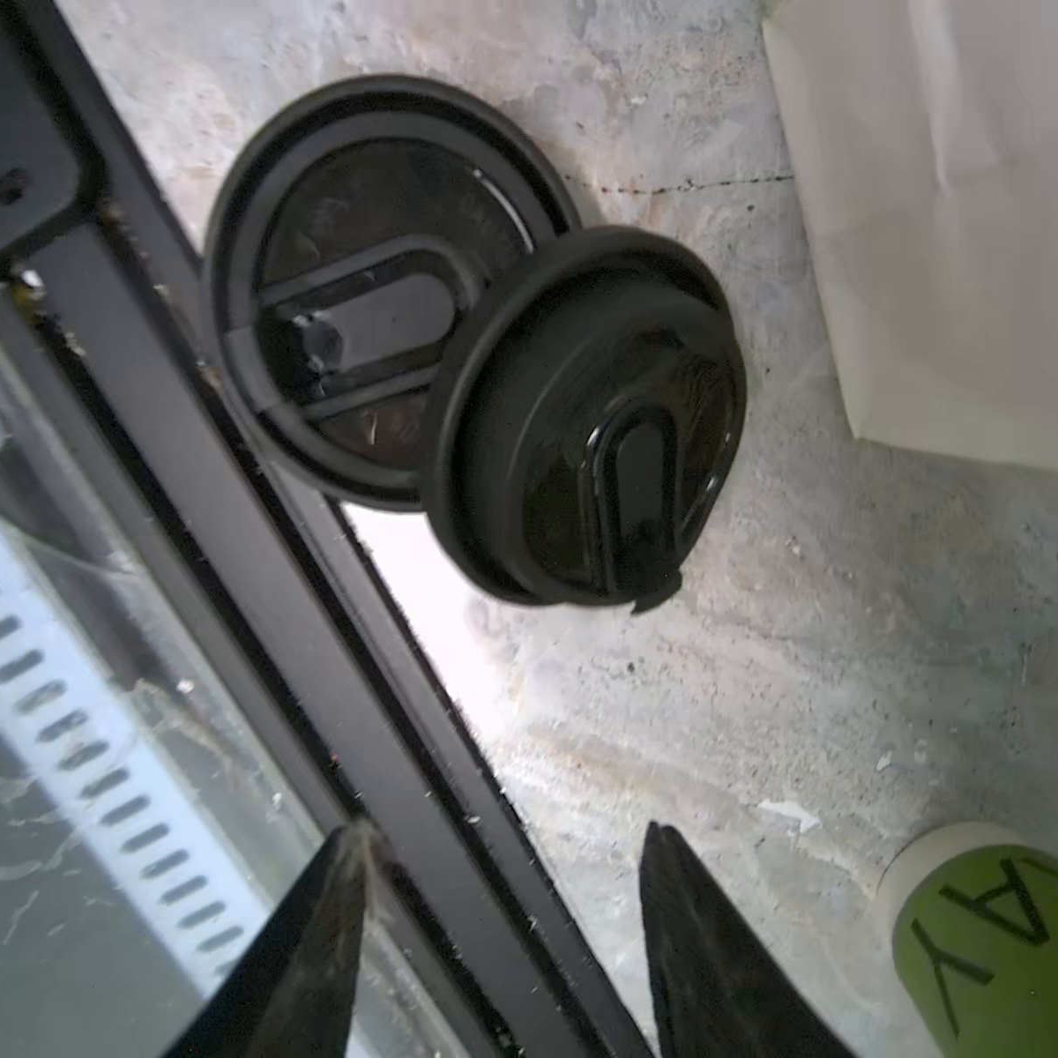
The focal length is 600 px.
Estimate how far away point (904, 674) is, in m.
0.199
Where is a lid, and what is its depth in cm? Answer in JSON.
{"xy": [391, 192], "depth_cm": 12.9}
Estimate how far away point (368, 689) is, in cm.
19.1
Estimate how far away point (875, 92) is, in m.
0.132
